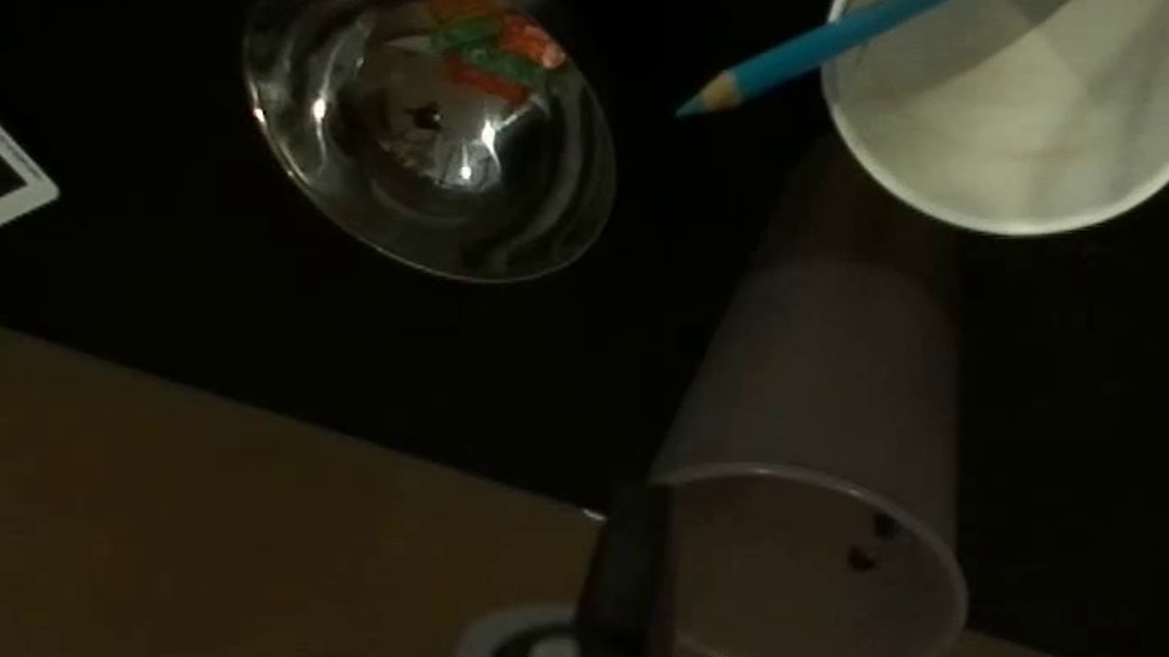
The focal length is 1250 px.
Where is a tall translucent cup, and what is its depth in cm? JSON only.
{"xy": [845, 413], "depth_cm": 32.2}
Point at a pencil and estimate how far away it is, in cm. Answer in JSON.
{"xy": [888, 14], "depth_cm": 27.9}
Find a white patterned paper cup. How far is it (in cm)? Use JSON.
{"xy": [1084, 128], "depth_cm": 31.6}
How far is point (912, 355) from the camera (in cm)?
35.1
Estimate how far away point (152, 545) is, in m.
0.56
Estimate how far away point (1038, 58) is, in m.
0.34
